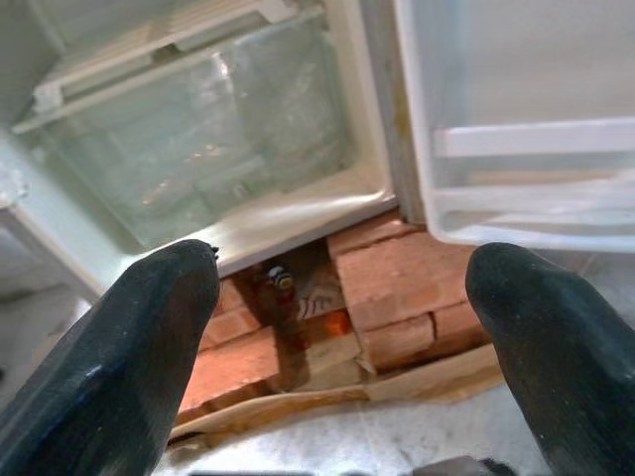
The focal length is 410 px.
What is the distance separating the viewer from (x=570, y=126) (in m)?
0.303

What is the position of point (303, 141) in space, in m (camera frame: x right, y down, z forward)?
(-0.023, -0.134, 0.569)

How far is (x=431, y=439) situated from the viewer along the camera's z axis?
0.548 meters

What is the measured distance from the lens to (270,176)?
1.942ft

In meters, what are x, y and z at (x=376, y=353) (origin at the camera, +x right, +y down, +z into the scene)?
(0.078, 0.160, 0.558)

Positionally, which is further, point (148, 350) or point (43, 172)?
point (43, 172)

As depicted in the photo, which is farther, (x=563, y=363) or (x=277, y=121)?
(x=277, y=121)

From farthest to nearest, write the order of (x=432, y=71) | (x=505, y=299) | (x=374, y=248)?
1. (x=374, y=248)
2. (x=432, y=71)
3. (x=505, y=299)

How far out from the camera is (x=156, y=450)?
7.3 centimetres

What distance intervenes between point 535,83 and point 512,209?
10.5cm

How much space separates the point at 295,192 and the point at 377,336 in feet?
0.772

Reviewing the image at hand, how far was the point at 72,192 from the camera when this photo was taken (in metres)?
0.516

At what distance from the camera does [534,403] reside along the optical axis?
7.8 centimetres

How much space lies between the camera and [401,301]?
51.2cm

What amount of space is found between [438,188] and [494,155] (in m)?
0.056

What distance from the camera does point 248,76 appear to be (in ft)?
1.612

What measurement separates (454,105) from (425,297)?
0.256m

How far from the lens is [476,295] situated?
98 millimetres

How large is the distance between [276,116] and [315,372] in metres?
0.397

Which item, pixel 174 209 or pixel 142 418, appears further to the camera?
pixel 174 209

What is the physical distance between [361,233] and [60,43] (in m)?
0.535

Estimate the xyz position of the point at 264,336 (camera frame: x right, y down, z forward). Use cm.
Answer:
(-8.9, 16.0, 65.4)

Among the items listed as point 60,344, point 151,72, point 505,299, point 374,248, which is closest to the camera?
point 60,344
